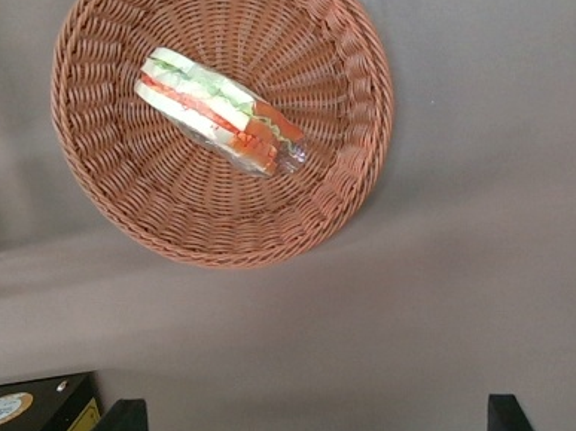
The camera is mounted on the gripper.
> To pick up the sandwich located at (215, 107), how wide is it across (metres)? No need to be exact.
Measured across, the sandwich located at (215, 107) comes to 0.05 m.
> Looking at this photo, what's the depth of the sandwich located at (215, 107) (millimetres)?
The distance between the lens and the sandwich located at (215, 107) is 442 mm.
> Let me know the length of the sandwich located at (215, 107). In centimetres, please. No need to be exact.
The longest visible dimension of the sandwich located at (215, 107) is 17 cm.
